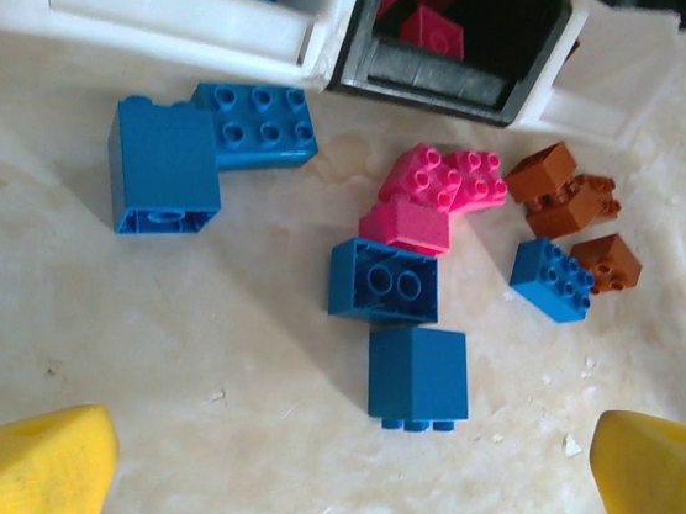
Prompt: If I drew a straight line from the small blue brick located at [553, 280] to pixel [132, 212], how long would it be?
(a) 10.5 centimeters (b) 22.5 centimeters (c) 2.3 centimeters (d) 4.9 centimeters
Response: b

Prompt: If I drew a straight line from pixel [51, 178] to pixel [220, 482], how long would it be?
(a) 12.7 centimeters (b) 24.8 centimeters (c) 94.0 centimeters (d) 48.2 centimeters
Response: a

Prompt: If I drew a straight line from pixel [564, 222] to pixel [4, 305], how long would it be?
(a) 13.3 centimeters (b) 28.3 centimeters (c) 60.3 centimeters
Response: b

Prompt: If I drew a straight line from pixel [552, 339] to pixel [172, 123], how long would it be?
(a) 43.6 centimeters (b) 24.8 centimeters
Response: b

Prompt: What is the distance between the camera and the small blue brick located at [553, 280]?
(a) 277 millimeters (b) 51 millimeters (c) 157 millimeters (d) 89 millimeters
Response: a

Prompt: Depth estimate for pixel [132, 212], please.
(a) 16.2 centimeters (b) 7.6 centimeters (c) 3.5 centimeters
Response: a

